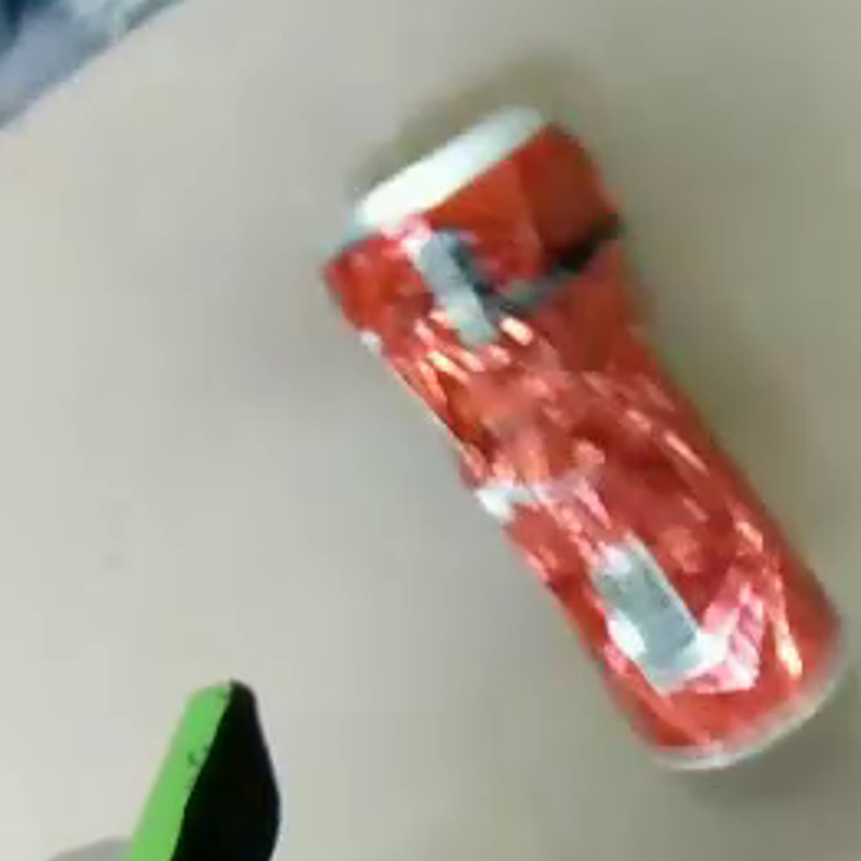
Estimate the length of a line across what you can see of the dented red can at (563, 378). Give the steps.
True size ≈ 13.1 cm
Opposite edges: (418, 161), (793, 724)
Size in the image = √((793 - 418)² + (724 - 161)²) = 676 px
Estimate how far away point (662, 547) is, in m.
0.221
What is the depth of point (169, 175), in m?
0.244
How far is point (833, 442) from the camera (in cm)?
26.3
